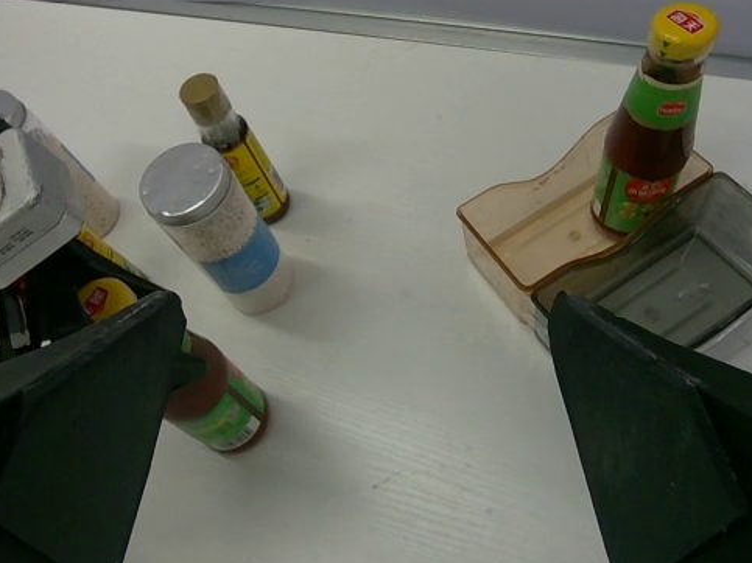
Operator: i wonder if the yellow-capped bottle at pixel (650, 136) is wider than 3.1cm
Write 1 for yes and 0 for no.
Robot: 1
Operator: Ignore everything else; how wide is the silver-lidded white jar at pixel (192, 193)? (in centimetres) Just the number.
Robot: 5.5
Operator: Does the yellow cap at pixel (684, 27) surpass 6cm in width? Write 1 for yes and 0 for no.
Robot: 0
